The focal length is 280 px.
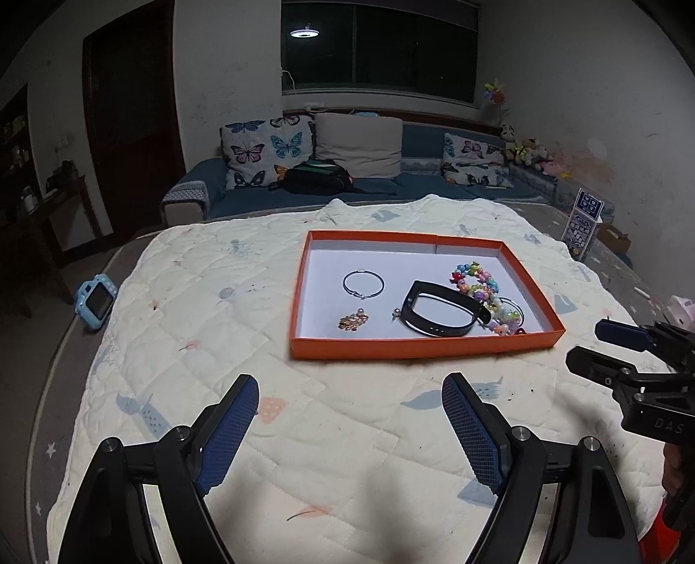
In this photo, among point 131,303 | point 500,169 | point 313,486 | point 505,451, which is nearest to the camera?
point 505,451

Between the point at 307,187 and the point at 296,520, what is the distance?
5.089ft

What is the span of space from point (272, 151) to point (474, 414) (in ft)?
6.00

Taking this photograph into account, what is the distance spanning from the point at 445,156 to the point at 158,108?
224.6 centimetres

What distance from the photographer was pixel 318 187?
4.878ft

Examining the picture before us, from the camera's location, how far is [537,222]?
554 millimetres

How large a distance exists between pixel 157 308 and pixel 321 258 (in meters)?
0.23

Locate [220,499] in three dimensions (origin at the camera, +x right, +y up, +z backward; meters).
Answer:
(-0.094, -0.157, -0.138)

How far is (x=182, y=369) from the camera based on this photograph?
0.749 feet

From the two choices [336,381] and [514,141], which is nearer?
[336,381]

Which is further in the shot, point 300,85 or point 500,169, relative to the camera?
point 300,85

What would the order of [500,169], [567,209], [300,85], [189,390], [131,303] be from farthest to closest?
1. [300,85]
2. [500,169]
3. [567,209]
4. [131,303]
5. [189,390]

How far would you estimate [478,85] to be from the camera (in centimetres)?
224.9

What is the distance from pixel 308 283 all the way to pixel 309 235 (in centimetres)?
7.5

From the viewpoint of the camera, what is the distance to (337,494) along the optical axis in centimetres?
15.2

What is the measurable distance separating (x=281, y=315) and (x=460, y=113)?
10.069 ft

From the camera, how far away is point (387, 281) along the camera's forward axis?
1.114 ft

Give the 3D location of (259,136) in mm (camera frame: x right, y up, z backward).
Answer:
(-560, 944, -1535)

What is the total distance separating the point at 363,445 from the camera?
0.18 metres

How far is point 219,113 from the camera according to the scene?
1.56 metres

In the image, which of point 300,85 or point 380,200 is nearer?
point 380,200

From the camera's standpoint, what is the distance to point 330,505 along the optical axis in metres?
0.14

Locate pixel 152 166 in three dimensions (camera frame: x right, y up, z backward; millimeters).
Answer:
(-1524, 942, -1636)
